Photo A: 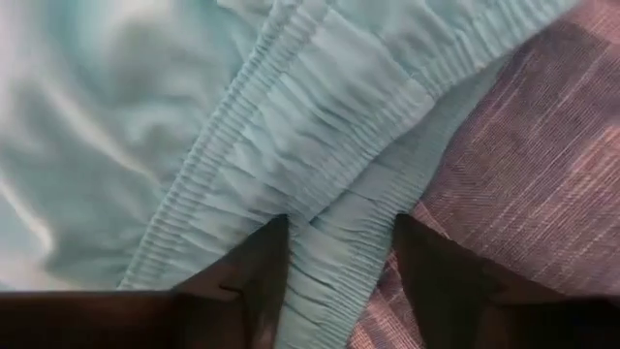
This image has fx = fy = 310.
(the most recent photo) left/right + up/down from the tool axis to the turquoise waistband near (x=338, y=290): The offset is 0.001 m to the left and 0.018 m down.
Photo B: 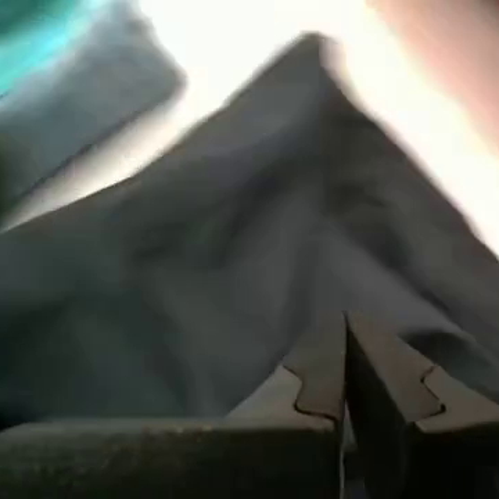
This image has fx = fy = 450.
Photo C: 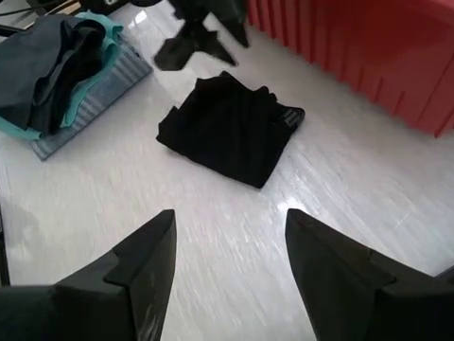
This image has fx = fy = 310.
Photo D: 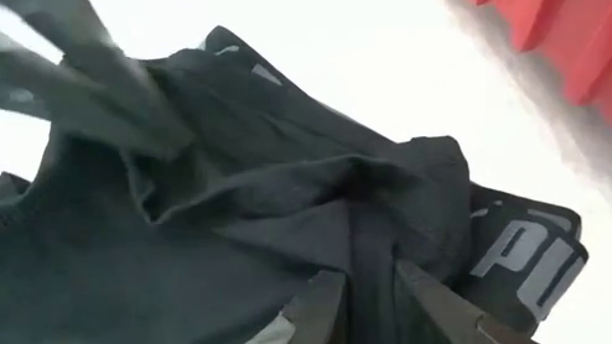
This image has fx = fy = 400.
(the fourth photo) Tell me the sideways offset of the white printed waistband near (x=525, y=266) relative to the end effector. Estimate: 0.046 m to the right.
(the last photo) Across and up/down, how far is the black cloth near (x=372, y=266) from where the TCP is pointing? Move 0.002 m to the right and 0.000 m up to align with the black cloth near (x=372, y=266).
